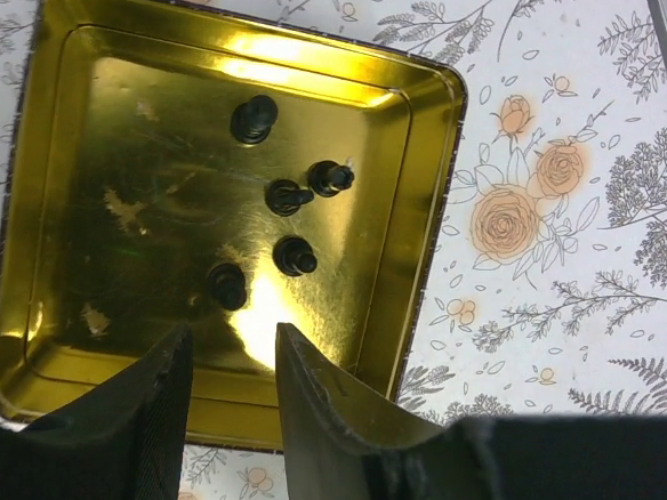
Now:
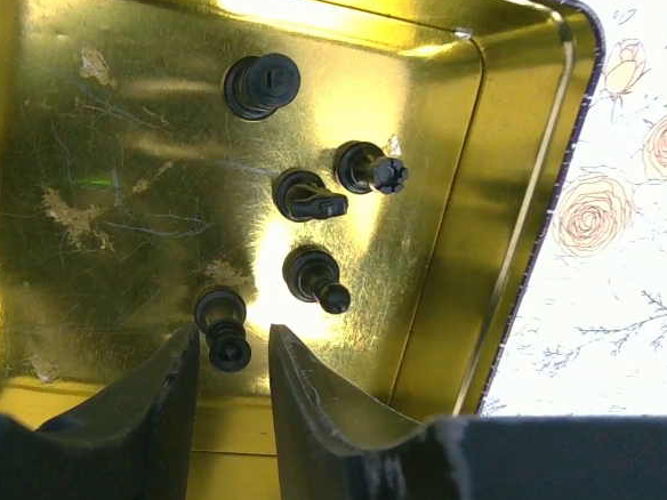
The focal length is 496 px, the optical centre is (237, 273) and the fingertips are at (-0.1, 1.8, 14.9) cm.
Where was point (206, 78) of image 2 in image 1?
[219, 117]
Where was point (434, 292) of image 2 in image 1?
[386, 276]
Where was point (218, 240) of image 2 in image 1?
[226, 229]
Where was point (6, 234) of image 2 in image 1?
[77, 221]
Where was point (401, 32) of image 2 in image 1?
[353, 90]
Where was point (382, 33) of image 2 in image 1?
[339, 90]
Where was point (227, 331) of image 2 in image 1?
[232, 294]
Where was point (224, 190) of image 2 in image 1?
[230, 193]
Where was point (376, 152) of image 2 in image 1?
[335, 165]
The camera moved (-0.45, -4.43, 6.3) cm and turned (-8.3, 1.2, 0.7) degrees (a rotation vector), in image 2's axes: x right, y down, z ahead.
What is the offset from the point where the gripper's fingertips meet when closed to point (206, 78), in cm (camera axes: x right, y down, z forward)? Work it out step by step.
In image 1: (219, 117)
Lens distortion: small
Corrected for the turn = (219, 117) rotated by (8.3, -1.2, -0.7) degrees = (205, 34)
Shift in y = 34 - 78 = -44 px
Pixels from centre = 34 - 273 = -239 px
Depth = (focal length * move down - pixels from centre * move ahead) / shift = (496 * (-4.43) - (-239) * 6.3) / (-44) = (-2197.28 - (-1505.7)) / (-44) = -691.58 / (-44) = 15.7 cm
Right of the camera = (x - centre x) * depth / focal length = (206 - 237) * 15.7 / 496 = -1.0 cm
Down from the camera = (y - centre y) * depth / focal length = (78 - 273) * 15.7 / 496 = -6.2 cm
Offset = (right, down, depth) - fingertips = (-1.0, -6.2, 15.7) - (-0.1, 1.8, 14.9) = (-0.9, -8.0, 0.8) cm
Between the fingers? no
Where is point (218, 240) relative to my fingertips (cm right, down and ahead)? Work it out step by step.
In image 1: (226, 229)
Lens distortion: small
Corrected for the turn = (226, 229) rotated by (8.3, -1.2, -0.7) degrees = (214, 155)
Shift in y = 155 - 240 = -85 px
Pixels from centre = 155 - 273 = -118 px
Depth = (focal length * move down - pixels from centre * move ahead) / shift = (496 * (-4.43) - (-118) * 6.3) / (-85) = (-2197.28 - (-743.4)) / (-85) = -1453.88 / (-85) = 17.1 cm
Right of the camera = (x - centre x) * depth / focal length = (218 - 237) * 17.1 / 496 = -0.7 cm
Down from the camera = (y - centre y) * depth / focal length = (240 - 273) * 17.1 / 496 = -1.1 cm
Offset = (right, down, depth) - fingertips = (-0.7, -1.1, 17.1) - (-0.1, 1.8, 14.9) = (-0.6, -2.9, 2.2) cm
Between the fingers? no
